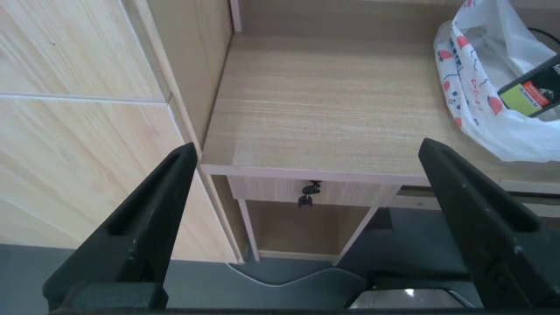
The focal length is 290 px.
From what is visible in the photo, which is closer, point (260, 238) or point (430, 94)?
point (430, 94)

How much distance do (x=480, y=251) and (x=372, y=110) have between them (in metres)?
0.396

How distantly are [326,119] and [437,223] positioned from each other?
870mm

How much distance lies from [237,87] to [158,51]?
0.211 m

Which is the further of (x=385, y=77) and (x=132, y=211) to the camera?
(x=385, y=77)

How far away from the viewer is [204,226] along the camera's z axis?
63.8 centimetres

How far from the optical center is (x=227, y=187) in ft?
1.827

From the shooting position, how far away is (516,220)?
8.5 cm

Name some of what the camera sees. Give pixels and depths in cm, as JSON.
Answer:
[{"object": "bag", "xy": [485, 96], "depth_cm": 38.8}]

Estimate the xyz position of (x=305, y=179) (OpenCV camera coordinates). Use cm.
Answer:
(3.9, 2.6, 43.2)

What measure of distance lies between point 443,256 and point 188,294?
887mm

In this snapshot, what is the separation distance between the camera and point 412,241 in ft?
3.416

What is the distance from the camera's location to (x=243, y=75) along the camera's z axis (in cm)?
49.5

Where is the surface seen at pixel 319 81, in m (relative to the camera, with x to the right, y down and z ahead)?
(0.069, -0.138, 0.493)

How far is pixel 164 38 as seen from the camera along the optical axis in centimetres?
27.7

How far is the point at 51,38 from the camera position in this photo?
9.90 inches

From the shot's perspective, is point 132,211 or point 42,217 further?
point 42,217

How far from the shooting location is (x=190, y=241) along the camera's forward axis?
2.494 feet
